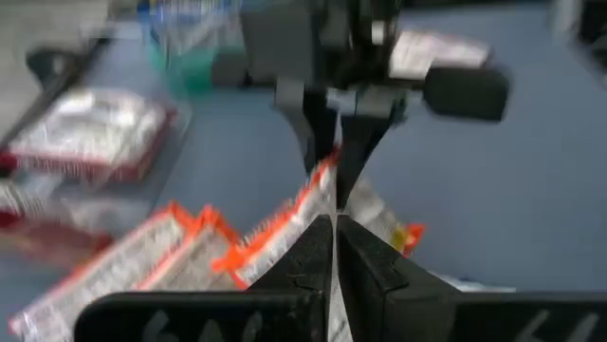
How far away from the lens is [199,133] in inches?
14.37

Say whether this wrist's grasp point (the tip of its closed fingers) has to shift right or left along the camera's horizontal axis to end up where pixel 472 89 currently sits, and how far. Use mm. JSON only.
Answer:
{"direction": "right", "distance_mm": 71}

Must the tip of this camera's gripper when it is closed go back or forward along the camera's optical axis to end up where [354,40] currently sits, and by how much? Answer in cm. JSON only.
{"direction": "forward", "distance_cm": 2.7}

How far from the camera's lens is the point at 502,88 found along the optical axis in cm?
14.3

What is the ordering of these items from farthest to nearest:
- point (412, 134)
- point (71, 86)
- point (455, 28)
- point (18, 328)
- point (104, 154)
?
1. point (455, 28)
2. point (71, 86)
3. point (412, 134)
4. point (104, 154)
5. point (18, 328)

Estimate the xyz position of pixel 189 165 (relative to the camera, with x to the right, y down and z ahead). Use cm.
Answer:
(-12.8, -0.9, 33.5)

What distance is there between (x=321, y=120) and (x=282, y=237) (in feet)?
0.280

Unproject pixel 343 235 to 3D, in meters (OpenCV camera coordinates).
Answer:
(0.011, 0.017, 0.088)

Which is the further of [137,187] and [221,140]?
[221,140]

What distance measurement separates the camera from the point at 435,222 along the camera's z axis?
0.934 feet

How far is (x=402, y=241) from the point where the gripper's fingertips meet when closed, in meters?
0.148

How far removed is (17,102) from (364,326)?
52.2cm

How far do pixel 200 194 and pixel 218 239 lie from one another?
0.107 meters

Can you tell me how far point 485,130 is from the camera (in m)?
0.355

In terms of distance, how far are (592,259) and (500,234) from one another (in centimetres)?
7.2

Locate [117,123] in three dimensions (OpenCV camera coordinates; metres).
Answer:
(-0.200, -0.054, 0.323)

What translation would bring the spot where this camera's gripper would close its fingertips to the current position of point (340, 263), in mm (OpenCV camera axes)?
(0, 8, -18)

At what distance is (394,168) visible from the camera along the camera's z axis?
32.5 centimetres

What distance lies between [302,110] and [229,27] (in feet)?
0.743

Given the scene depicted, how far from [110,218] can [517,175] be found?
41.1 cm

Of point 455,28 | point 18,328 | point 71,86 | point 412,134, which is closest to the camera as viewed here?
point 18,328

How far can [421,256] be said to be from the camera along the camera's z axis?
265 mm

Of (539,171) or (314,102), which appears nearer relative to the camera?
(314,102)

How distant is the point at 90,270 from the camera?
0.743 ft

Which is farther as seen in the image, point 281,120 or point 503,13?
point 503,13

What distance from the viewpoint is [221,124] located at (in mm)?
374

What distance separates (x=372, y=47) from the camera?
168 mm
